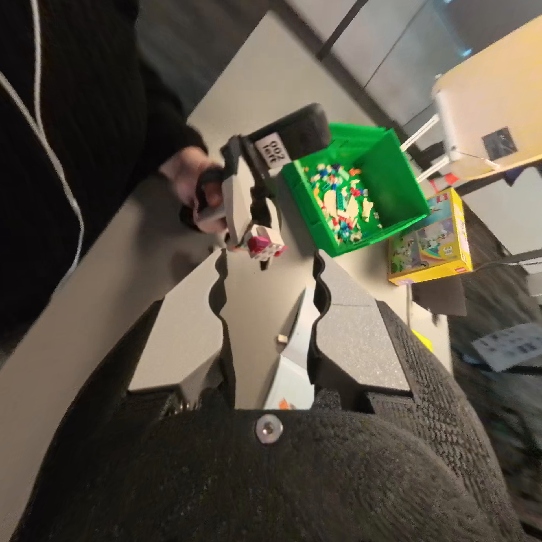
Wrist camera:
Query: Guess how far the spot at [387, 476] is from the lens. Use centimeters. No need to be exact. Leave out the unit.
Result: 4
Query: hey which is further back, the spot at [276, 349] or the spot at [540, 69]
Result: spot at [540, 69]
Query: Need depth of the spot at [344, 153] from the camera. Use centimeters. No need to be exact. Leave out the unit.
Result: 51
